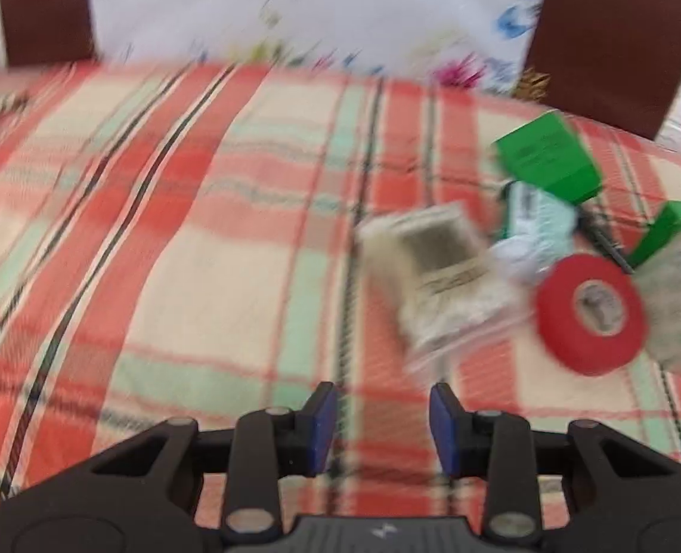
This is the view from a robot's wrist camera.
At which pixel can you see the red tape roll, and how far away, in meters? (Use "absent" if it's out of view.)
column 590, row 312, 0.215 metres
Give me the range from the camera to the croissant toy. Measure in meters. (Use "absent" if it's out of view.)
absent
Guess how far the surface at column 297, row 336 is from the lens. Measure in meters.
It's about 0.210 metres away.
